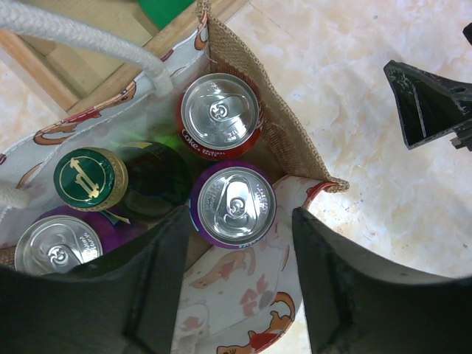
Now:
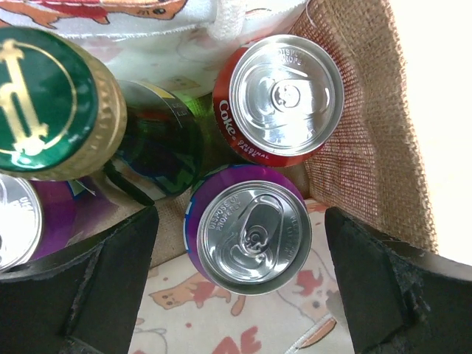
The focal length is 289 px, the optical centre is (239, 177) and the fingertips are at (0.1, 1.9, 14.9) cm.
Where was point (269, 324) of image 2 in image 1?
[269, 268]
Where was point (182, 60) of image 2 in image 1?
[150, 115]
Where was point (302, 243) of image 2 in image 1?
[269, 199]
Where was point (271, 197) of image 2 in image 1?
[237, 176]
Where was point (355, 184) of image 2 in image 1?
[289, 146]
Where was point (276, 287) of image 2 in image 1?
[263, 235]
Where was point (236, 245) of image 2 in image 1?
[226, 214]
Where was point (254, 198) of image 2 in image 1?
[226, 181]
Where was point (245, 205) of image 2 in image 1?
[222, 187]
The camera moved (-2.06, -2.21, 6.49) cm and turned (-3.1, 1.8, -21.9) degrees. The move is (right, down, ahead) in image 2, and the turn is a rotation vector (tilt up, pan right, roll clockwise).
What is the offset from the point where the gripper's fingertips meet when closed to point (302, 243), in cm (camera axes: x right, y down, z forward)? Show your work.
Match in image 1: (269, 199)
Lens distortion: small
With the camera's turn undone = (269, 199) rotated by (3.1, -1.8, 21.9) degrees = (253, 191)
Parallax in y = 191 - 243 = -52 px
Pixels from centre = 191 - 177 = 14 px
Depth = (focal length · move down - pixels from centre · move ahead) / parallax = (289 · (-2.21) - 14 · 6.49) / (-52) = (-638.69 - 90.86) / (-52) = -729.55 / (-52) = 14.0 cm
Right of the camera = (x - centre x) · depth / focal length = (302 - 239) · 14.0 / 289 = 3.1 cm
Down from the camera = (y - centre y) · depth / focal length = (243 - 177) · 14.0 / 289 = 3.2 cm
Offset = (right, down, depth) - fingertips = (3.1, 3.2, 14.0) - (0.1, 1.9, 14.9) = (3.0, 1.3, -0.9) cm
Between the fingers? maybe
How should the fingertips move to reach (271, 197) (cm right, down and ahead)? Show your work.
Match in image 1: (237, 176)
Lens distortion: small
With the camera's turn undone = (237, 176) rotated by (3.1, -1.8, 21.9) degrees = (232, 158)
Parallax in x = 232 - 271 = -39 px
Pixels from centre = 232 - 239 = -7 px
Depth = (focal length · move right - pixels from centre · move ahead) / parallax = (289 · (-2.06) - (-7) · 6.49) / (-39) = (-595.34 - (-45.43)) / (-39) = -549.91 / (-39) = 14.1 cm
Right of the camera = (x - centre x) · depth / focal length = (271 - 239) · 14.1 / 289 = 1.6 cm
Down from the camera = (y - centre y) · depth / focal length = (197 - 177) · 14.1 / 289 = 1.0 cm
Offset = (right, down, depth) - fingertips = (1.6, 1.0, 14.1) - (0.1, 1.9, 14.9) = (1.5, -0.9, -0.8) cm
Between the fingers? maybe
